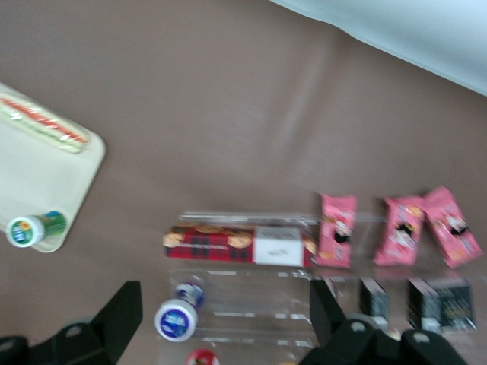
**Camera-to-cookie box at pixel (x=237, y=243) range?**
46.2 cm

